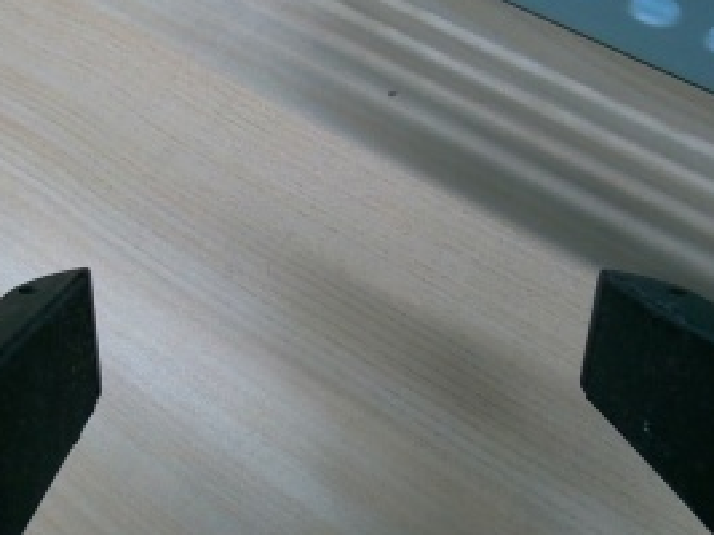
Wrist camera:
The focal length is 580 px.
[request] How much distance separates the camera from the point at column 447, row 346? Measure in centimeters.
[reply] 13.8 centimeters
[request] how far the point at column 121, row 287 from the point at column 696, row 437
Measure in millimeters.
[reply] 125 millimeters
